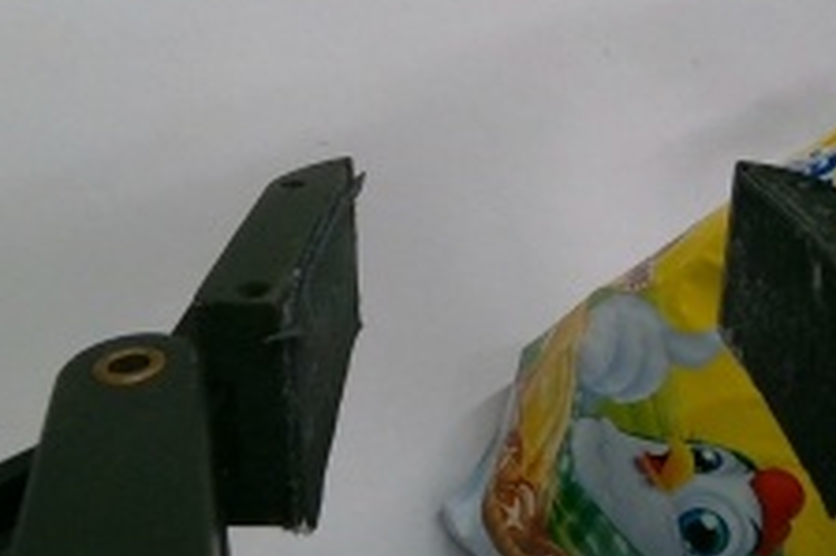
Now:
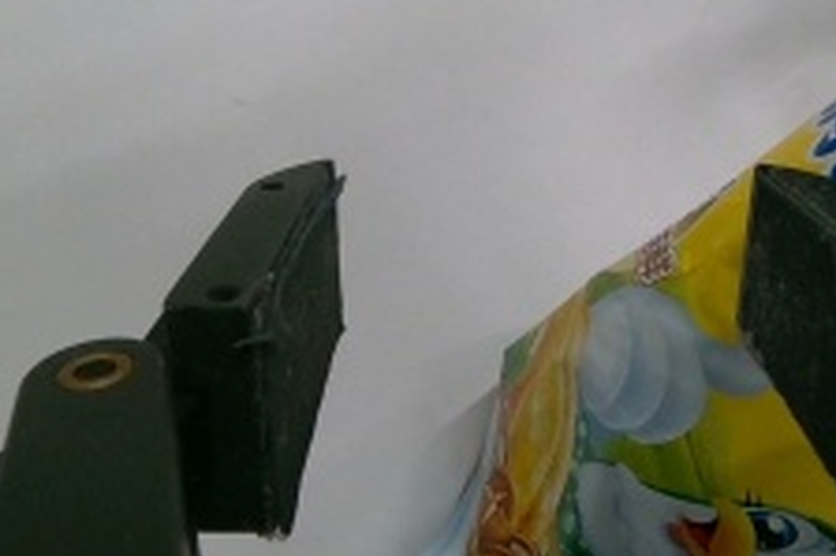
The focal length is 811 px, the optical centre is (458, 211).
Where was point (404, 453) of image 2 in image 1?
[436, 425]
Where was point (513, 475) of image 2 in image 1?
[524, 434]
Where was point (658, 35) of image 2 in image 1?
[662, 114]
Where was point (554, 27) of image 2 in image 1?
[574, 102]
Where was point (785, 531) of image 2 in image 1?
[714, 459]
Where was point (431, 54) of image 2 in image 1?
[473, 116]
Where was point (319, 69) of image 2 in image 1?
[384, 121]
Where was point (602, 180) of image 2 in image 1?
[607, 229]
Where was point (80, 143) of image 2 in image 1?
[201, 165]
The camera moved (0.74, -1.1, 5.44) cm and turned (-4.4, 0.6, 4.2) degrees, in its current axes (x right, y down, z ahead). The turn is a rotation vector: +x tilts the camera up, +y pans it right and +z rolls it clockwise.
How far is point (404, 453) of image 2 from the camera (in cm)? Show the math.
Same point in image 1: (436, 425)
Lens distortion: small
Without the rotation = (436, 425) rotated by (4.4, -0.6, -4.2) degrees = (441, 361)
Disparity in y = 361 - 453 = -92 px
Pixels from centre = 361 - 211 = 150 px
Depth = (focal length · move down - pixels from centre · move ahead) / disparity = (811 · (-1.1) - 150 · 5.44) / (-92) = (-892.1 - 816) / (-92) = -1708.1 / (-92) = 18.6 cm
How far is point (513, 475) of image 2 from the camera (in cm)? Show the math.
Same point in image 1: (524, 434)
Lens distortion: small
Without the rotation = (524, 434) rotated by (4.4, -0.6, -4.2) degrees = (528, 363)
Disparity in y = 363 - 475 = -112 px
Pixels from centre = 363 - 211 = 152 px
Depth = (focal length · move down - pixels from centre · move ahead) / disparity = (811 · (-1.1) - 152 · 5.44) / (-112) = (-892.1 - 826.88) / (-112) = -1718.98 / (-112) = 15.3 cm
